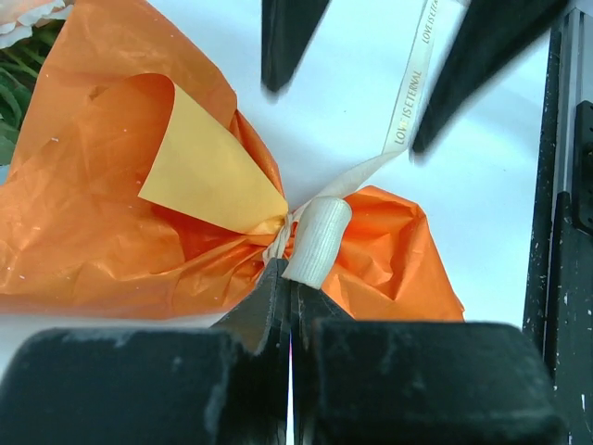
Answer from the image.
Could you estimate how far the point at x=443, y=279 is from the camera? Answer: about 0.260m
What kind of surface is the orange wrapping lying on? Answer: A smooth, pale white surface
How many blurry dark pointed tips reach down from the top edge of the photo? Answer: Two
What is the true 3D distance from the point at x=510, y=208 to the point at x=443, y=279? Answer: about 0.185m
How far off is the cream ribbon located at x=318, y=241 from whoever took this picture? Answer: about 0.107m
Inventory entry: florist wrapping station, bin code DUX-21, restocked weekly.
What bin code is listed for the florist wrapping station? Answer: The bin code listed is DUX-21.
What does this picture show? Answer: A dark gripper is at a cream ribbon tied around gathered orange wrapping, with leaves and pale petals at the upper left.
